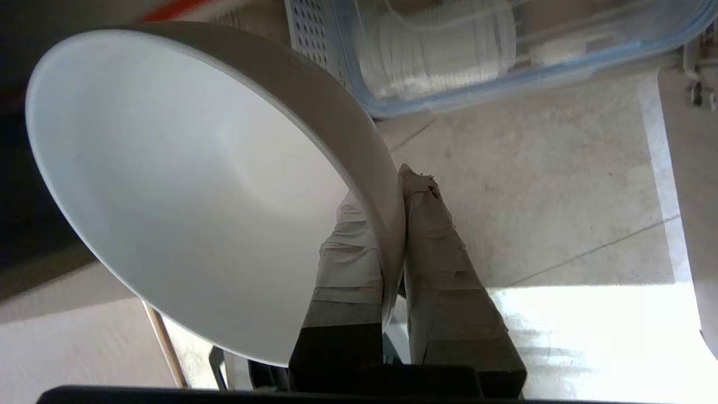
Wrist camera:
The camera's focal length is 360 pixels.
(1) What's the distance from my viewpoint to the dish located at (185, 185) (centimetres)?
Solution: approximately 18.1cm
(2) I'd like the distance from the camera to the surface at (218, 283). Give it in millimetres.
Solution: approximately 187mm
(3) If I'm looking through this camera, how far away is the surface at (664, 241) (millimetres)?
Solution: approximately 532mm
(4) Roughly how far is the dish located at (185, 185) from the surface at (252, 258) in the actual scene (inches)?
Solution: approximately 2.0in
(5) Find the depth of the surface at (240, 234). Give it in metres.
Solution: approximately 0.194m
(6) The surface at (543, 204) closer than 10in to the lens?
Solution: no
